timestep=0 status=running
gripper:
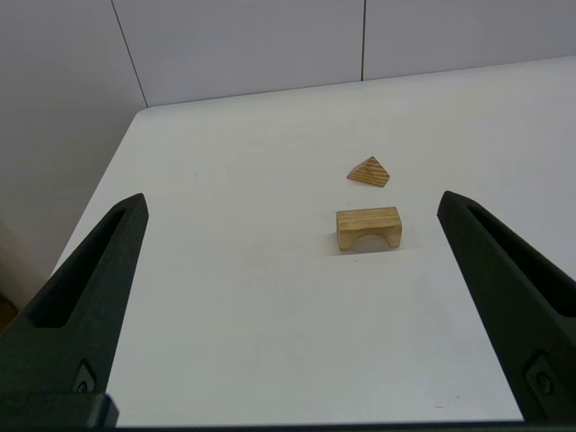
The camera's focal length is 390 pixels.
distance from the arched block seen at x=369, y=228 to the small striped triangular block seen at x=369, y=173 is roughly 12.3 cm
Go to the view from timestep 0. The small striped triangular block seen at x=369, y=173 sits 48.0 cm from the camera.
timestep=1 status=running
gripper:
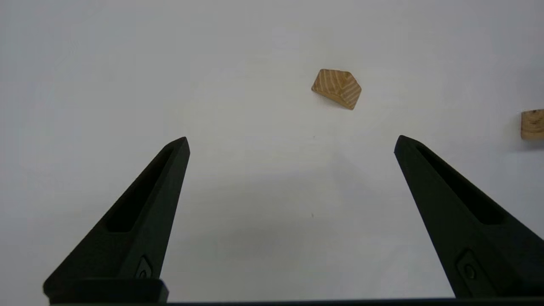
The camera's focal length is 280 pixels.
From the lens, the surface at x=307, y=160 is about 28.2 cm away.
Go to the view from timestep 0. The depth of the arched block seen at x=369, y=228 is 37.7 cm.
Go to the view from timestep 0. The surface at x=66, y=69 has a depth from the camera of 66.8 cm.
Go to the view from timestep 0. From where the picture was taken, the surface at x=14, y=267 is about 107.2 cm away.
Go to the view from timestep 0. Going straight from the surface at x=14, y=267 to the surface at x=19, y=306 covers 21.6 cm.
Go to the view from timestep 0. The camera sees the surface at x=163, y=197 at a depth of 49.3 cm.
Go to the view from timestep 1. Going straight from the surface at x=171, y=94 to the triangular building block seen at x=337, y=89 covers 16.4 cm.
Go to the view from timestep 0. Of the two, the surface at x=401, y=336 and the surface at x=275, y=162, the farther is the surface at x=275, y=162.
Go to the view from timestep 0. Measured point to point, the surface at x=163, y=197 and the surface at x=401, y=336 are 33.1 cm apart.
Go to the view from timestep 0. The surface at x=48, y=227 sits 91.6 cm from the camera.
